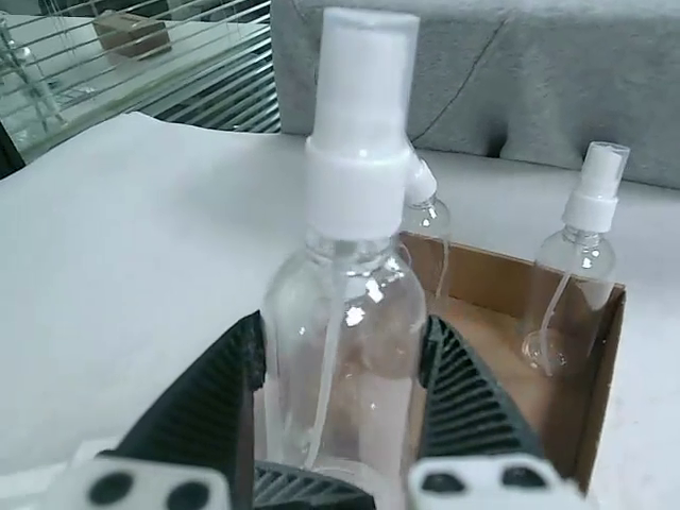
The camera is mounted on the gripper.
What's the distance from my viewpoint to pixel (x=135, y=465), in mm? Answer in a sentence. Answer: In this image, the depth of pixel (x=135, y=465) is roughly 75 mm.
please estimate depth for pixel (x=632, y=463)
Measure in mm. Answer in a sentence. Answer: The distance from the camera to pixel (x=632, y=463) is 265 mm.
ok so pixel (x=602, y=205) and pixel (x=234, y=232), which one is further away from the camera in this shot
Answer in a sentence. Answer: Ranking pixel (x=602, y=205) and pixel (x=234, y=232) by depth, the farther comes out as pixel (x=234, y=232).
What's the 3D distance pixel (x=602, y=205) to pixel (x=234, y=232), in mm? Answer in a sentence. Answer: Going straight from pixel (x=602, y=205) to pixel (x=234, y=232) covers 324 mm.
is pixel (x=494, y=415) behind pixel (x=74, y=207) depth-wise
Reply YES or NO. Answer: NO
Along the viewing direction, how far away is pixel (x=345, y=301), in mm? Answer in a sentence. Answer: The distance between the lens and pixel (x=345, y=301) is 113 mm.
